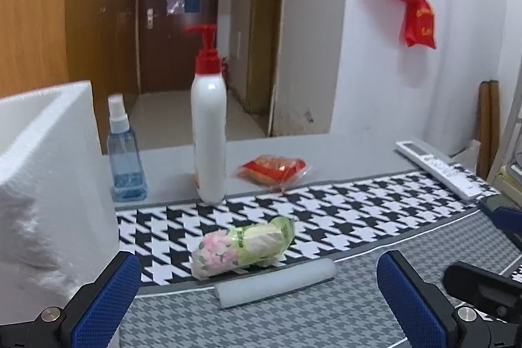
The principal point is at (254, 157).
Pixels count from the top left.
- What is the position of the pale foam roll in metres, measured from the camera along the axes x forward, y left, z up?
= [0.227, -0.016, -0.096]
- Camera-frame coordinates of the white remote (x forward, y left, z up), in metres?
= [0.410, -0.296, 0.004]
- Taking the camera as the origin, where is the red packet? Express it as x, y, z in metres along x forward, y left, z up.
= [0.369, -0.021, 0.000]
